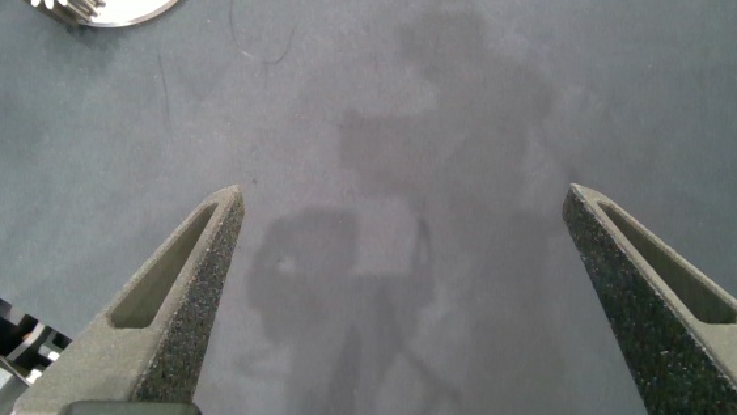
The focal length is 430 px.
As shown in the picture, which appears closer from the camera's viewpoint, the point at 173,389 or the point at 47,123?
the point at 173,389

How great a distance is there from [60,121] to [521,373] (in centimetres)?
36.9

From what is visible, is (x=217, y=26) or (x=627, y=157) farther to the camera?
(x=627, y=157)

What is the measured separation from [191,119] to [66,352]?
0.24m

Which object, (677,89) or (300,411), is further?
(677,89)

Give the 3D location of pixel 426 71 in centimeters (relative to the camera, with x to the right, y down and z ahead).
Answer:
(4.1, -9.7, 30.5)

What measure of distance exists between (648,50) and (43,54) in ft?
1.40

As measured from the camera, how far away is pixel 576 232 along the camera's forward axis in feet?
0.39

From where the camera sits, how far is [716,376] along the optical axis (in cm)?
7.0

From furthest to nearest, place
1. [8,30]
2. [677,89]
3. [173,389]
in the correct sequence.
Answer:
[677,89], [8,30], [173,389]

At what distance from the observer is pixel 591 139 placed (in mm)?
319

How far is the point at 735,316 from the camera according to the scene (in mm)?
80

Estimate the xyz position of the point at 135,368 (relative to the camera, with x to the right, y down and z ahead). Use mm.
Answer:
(-38, 26, 68)

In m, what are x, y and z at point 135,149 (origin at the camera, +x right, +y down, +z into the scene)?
(-0.157, -0.039, 0.285)

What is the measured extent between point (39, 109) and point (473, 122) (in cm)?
29.4

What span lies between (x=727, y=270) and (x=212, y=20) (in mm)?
427

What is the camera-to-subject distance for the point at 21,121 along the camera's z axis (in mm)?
277

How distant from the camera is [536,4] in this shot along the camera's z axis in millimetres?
313

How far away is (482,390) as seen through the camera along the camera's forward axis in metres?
0.31

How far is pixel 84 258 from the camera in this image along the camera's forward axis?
0.927ft

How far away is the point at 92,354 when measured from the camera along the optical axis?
7.0 cm

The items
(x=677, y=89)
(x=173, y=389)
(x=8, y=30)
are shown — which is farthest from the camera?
(x=677, y=89)

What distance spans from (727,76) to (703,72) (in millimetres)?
20
